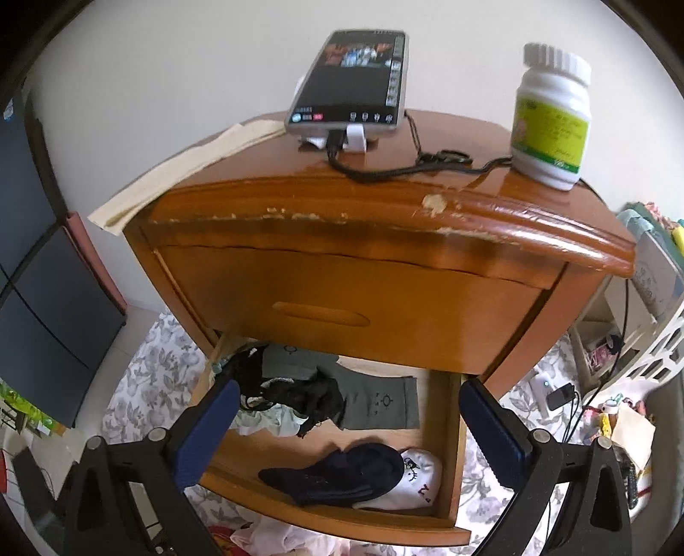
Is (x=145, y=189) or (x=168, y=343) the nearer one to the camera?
(x=145, y=189)

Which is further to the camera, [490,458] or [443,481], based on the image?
[443,481]

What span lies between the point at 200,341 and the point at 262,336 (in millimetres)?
137

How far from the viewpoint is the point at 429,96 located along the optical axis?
0.351 metres

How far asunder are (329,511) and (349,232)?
10.49 inches

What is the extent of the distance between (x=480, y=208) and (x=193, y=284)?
28.9 cm

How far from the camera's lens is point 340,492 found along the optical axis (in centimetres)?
22.9

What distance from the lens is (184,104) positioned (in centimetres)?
41.3

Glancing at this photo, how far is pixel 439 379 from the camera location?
1.240 ft

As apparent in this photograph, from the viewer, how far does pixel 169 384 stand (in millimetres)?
557

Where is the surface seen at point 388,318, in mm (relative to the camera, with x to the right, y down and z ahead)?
(38, 16, 234)

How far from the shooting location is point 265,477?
261 millimetres

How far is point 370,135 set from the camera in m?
0.135

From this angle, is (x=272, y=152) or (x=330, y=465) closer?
(x=272, y=152)

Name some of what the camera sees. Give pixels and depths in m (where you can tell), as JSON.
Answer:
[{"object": "wooden nightstand", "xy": [385, 300], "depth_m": 0.216}, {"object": "phone", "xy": [351, 81], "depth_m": 0.139}, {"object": "pill bottle", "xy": [552, 124]}]

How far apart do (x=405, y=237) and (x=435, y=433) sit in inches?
11.49

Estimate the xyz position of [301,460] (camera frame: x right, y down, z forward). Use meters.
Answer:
(-0.062, 0.216, 0.307)

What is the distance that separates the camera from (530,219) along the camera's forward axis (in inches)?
4.18
